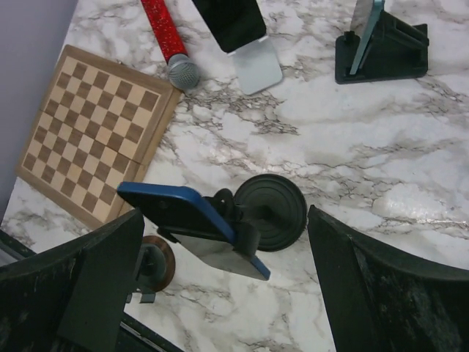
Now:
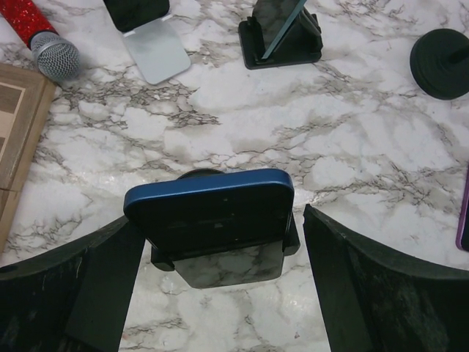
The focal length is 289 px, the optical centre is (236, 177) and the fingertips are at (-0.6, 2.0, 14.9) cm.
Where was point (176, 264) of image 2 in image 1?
[179, 239]
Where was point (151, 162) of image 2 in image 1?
[234, 160]
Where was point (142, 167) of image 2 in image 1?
[227, 163]
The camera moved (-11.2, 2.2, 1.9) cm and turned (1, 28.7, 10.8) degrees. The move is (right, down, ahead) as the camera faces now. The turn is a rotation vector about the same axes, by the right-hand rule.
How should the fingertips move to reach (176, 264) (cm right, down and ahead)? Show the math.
Same point in image 1: (179, 239)
Lens distortion: small
With the camera's turn undone = (179, 239) rotated by (-1, -28.7, -10.8) degrees = (14, 290)
Disparity in x = 14 − 176 = -162 px
Pixels from centre = 14 − 236 = -222 px
Depth = (focal length × move right − pixels from centre × move ahead) / disparity = (289 × (-11.2) − (-222) × 1.9) / (-162) = (-3236.8 − (-421.8)) / (-162) = -2815 / (-162) = 17.4 cm
Right of the camera = (x − centre x) × depth / focal length = (176 − 236) × 17.4 / 289 = -3.6 cm
Down from the camera = (y − centre y) × depth / focal length = (264 − 177) × 17.4 / 289 = 5.2 cm
Offset = (right, down, depth) − fingertips = (-3.6, 5.2, 17.4) − (-0.6, 2.0, 14.9) = (-3.0, 3.2, 2.5) cm
Would closing now pinch that exact spot? no
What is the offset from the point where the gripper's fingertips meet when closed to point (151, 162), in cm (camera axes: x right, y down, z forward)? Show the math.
Same point in image 1: (234, 160)
Lens distortion: small
With the camera's turn undone = (234, 160) rotated by (-1, -28.7, -10.8) degrees = (73, 179)
Disparity in x = 73 − 151 = -78 px
Pixels from centre = 73 − 236 = -163 px
Depth = (focal length × move right − pixels from centre × move ahead) / disparity = (289 × (-11.2) − (-163) × 1.9) / (-78) = (-3236.8 − (-309.7)) / (-78) = -2927.1 / (-78) = 37.5 cm
Right of the camera = (x − centre x) × depth / focal length = (151 − 236) × 37.5 / 289 = -11.0 cm
Down from the camera = (y − centre y) × depth / focal length = (162 − 177) × 37.5 / 289 = -1.9 cm
Offset = (right, down, depth) − fingertips = (-11.0, -1.9, 37.5) − (-0.6, 2.0, 14.9) = (-10.4, -3.9, 22.6) cm
Would closing now pinch that exact spot? no
